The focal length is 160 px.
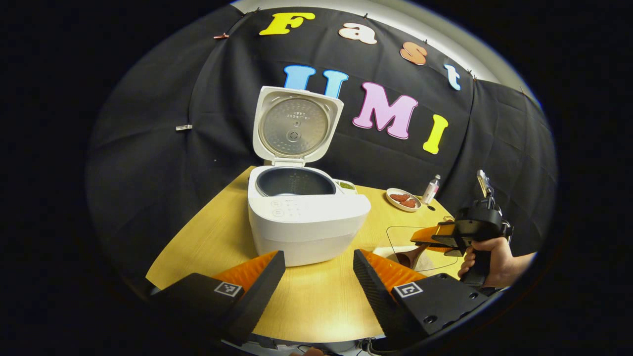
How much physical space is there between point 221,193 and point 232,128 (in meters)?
0.446

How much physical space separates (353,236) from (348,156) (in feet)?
2.041

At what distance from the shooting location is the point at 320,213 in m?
0.249

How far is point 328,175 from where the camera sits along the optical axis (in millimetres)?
483

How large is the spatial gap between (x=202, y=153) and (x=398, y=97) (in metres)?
1.195

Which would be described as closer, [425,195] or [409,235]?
[409,235]

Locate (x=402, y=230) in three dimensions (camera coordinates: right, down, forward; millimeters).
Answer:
(316, 210, 502)

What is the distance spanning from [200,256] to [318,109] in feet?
1.763

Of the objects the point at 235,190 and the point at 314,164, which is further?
the point at 314,164

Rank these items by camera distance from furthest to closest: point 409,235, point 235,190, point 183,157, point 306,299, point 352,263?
point 183,157, point 235,190, point 409,235, point 352,263, point 306,299

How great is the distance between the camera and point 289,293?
23.6 centimetres

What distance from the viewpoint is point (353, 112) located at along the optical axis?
0.744m

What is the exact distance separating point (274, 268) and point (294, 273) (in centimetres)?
23.4

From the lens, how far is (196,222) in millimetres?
349

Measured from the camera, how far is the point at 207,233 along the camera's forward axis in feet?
1.081

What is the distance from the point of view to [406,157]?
86.1 cm

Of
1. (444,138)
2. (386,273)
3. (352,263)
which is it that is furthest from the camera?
(444,138)

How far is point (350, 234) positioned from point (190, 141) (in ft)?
3.128

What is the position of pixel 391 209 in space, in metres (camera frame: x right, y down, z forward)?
(0.336, 0.150, 0.654)

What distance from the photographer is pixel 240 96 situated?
25.93 inches

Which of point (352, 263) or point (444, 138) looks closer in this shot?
point (352, 263)

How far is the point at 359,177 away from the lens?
2.984 ft

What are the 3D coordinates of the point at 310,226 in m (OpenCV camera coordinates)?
(-0.011, 0.081, 0.239)
